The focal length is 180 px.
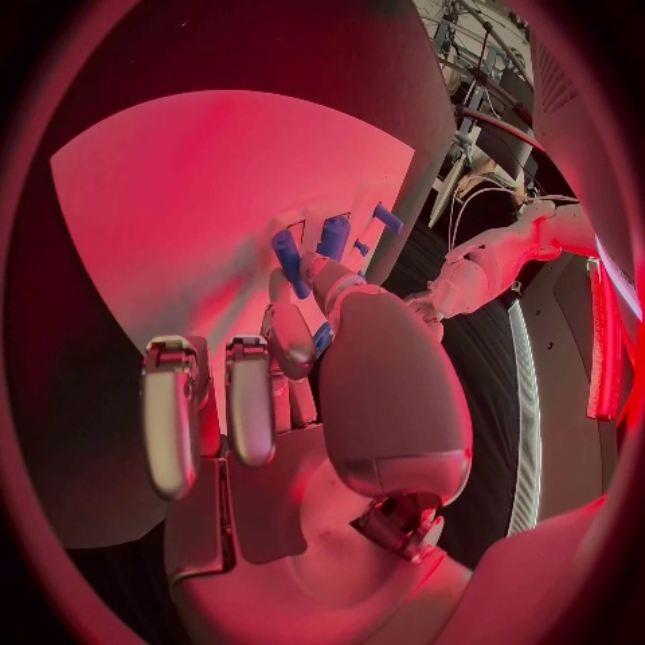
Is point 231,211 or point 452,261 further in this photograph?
point 452,261

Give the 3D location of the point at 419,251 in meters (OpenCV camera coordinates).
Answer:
(1.039, -0.564, 1.609)

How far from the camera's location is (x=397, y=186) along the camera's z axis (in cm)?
25.5

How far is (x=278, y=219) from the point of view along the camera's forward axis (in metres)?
0.121

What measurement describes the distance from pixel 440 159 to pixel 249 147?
24.64 inches

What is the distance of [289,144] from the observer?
0.305 feet

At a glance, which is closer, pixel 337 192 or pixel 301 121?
pixel 301 121

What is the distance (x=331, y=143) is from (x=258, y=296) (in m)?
0.120

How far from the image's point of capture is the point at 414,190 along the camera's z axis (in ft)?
1.196

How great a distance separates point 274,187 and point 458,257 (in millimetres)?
382

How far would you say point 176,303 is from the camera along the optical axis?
92 millimetres

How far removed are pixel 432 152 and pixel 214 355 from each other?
0.537 m

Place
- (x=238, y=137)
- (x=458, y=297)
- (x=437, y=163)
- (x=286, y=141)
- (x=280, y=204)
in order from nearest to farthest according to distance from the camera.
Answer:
(x=238, y=137) → (x=286, y=141) → (x=280, y=204) → (x=458, y=297) → (x=437, y=163)

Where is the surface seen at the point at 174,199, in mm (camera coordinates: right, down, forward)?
(-68, -46, 62)

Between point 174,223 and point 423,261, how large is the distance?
1897 mm

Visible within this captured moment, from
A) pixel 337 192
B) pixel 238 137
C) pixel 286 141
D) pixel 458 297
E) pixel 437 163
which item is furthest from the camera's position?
pixel 437 163

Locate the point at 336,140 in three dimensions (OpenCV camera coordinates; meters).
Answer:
(0.016, -0.116, 0.117)

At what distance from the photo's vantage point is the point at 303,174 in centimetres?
11.5

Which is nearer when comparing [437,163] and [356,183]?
[356,183]

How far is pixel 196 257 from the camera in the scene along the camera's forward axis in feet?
0.293

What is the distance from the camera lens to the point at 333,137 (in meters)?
0.113

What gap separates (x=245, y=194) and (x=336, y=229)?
0.252 ft

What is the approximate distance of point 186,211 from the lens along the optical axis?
7.0 centimetres
